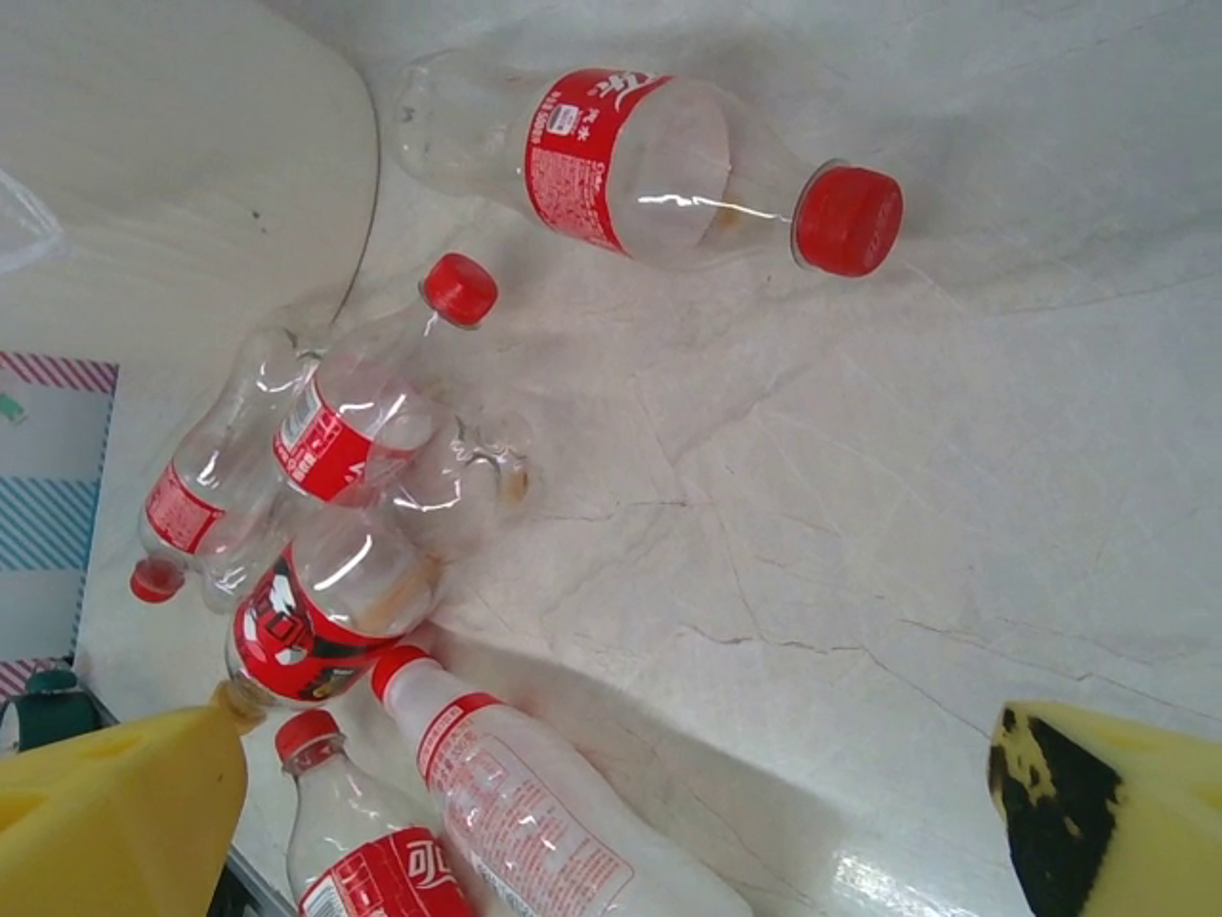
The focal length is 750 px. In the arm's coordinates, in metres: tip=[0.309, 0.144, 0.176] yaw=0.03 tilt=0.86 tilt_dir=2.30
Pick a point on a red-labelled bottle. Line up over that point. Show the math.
Red-labelled bottle: at (367, 858)
Spot straight below the gripper: (944, 647)
Offset right in the picture: about -0.226 m
Offset up in the picture: about -0.094 m
Picture right, in the arm's axes = (cos(yaw), sin(yaw)) = (cos(0.03), sin(0.03)) = (1.000, 0.030)
Picture up, in the arm's axes = (-sin(yaw), cos(yaw)) = (-0.030, 1.000)
Move = offset right * picture right + offset up * picture up = -0.226 * (1.000, 0.030) + (-0.094) * (-0.030, 1.000) = (-0.223, -0.101) m
Goal = tip + move = (0.309, 0.144) + (-0.223, -0.101) = (0.086, 0.043) m
Distance to move = sqrt((-0.223)^2 + (-0.101)^2) = 0.245 m
Lined up before moving (within 0.02 m)? 0.245 >= 0.02, so no
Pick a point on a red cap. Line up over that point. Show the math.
Red cap: at (850, 211)
Spot straight below the gripper: (944, 647)
Offset right in the picture: about -0.003 m
Offset up in the picture: about 0.120 m
Picture right, in the arm's axes = (cos(yaw), sin(yaw)) = (cos(0.03), sin(0.03)) = (1.000, 0.030)
Picture up, in the arm's axes = (-sin(yaw), cos(yaw)) = (-0.030, 1.000)
Move = offset right * picture right + offset up * picture up = -0.003 * (1.000, 0.030) + 0.120 * (-0.030, 1.000) = (-0.007, 0.120) m
Goal = tip + move = (0.309, 0.144) + (-0.007, 0.120) = (0.302, 0.264) m
Distance to move = sqrt((-0.007)^2 + 0.120^2) = 0.120 m
Lined up before moving (within 0.02 m)? 0.120 >= 0.02, so no
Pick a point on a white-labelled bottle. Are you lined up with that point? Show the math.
White-labelled bottle: at (531, 816)
Spot straight below the gripper: (944, 647)
Offset right in the picture: about -0.125 m
Offset up in the picture: about -0.058 m
Picture right, in the arm's axes = (cos(yaw), sin(yaw)) = (cos(0.03), sin(0.03)) = (1.000, 0.030)
Picture up, in the arm's axes = (-sin(yaw), cos(yaw)) = (-0.030, 1.000)
Move = offset right * picture right + offset up * picture up = -0.125 * (1.000, 0.030) + (-0.058) * (-0.030, 1.000) = (-0.123, -0.062) m
Goal = tip + move = (0.309, 0.144) + (-0.123, -0.062) = (0.186, 0.082) m
Distance to move = sqrt((-0.123)^2 + (-0.062)^2) = 0.138 m
Lined up (within 0.02 m)? 0.138 >= 0.02, so no
